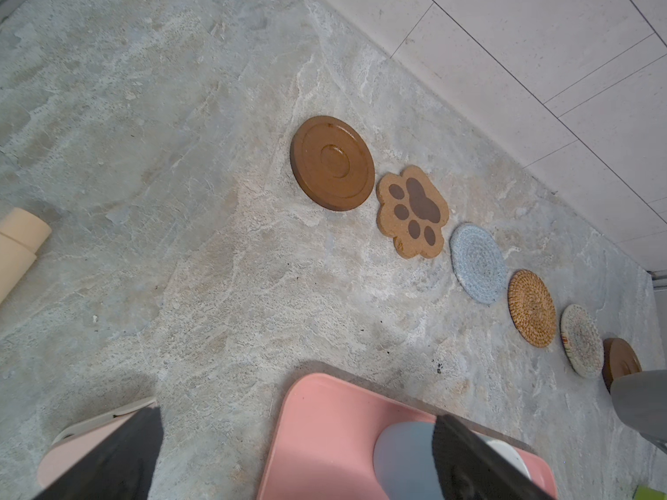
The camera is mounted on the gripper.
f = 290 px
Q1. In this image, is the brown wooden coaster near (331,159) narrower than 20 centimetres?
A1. yes

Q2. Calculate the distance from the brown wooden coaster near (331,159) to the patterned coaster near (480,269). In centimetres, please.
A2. ~26 centimetres

